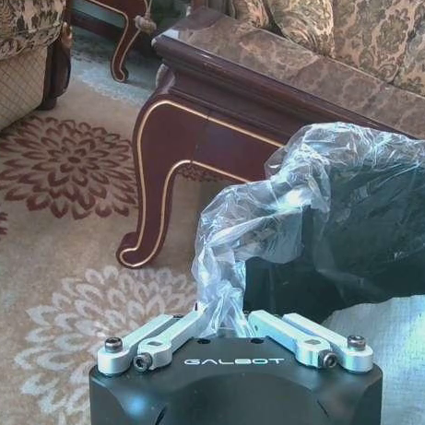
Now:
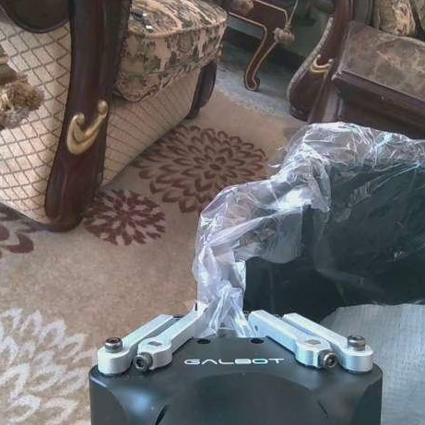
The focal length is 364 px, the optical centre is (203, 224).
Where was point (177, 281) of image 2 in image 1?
[19, 288]
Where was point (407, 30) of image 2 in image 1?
[260, 23]
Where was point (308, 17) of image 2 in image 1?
[173, 9]
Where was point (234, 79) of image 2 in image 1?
[101, 70]
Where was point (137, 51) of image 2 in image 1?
out of view
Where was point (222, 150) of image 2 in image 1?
[83, 142]
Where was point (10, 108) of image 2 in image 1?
out of view
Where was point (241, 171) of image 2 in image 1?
[103, 163]
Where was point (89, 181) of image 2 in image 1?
out of view
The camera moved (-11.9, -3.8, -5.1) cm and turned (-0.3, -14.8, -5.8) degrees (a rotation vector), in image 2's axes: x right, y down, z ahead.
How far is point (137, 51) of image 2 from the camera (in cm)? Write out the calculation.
Match in image 1: out of view, so can't triangulate
Depth by eye: about 72.1 cm
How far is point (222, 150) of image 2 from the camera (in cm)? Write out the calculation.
Match in image 1: (83, 142)
Lens distortion: small
Without the rotation = (83, 142) rotated by (0.3, 14.8, 5.8) degrees = (189, 137)
Disparity in x = 189 - 222 = -33 px
Pixels from centre = 189 - 203 = -14 px
Depth = (focal length * move right - pixels from centre * move ahead) / disparity = (364 * (-11.9) - (-14) * (-5.1)) / (-33) = (-4331.6 - 71.4) / (-33) = -4403 / (-33) = 133.4 cm
